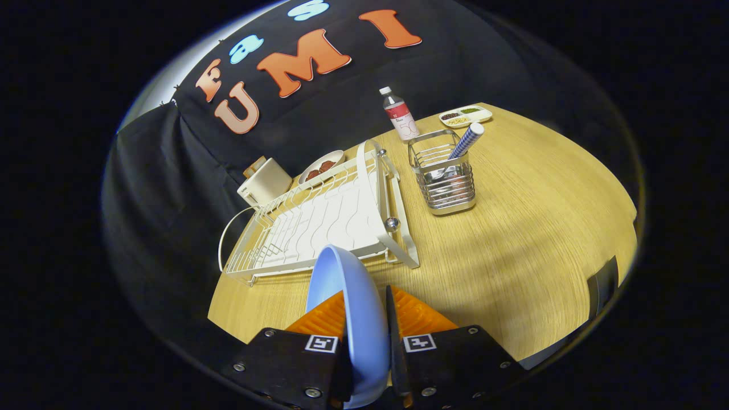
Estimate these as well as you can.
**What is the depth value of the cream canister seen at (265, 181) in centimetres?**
The range from the camera to the cream canister seen at (265, 181) is 56.9 cm.

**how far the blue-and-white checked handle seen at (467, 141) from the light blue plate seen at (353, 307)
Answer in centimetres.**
The 3D distance between the blue-and-white checked handle seen at (467, 141) and the light blue plate seen at (353, 307) comes to 16.9 cm.

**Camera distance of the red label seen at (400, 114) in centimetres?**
From the viewpoint of this photo, the red label seen at (400, 114) is 39.2 cm away.

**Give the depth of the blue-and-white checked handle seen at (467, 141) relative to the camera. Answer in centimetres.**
The blue-and-white checked handle seen at (467, 141) lies at roughly 13.7 cm from the camera.

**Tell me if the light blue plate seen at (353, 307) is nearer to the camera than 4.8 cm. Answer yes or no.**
No.

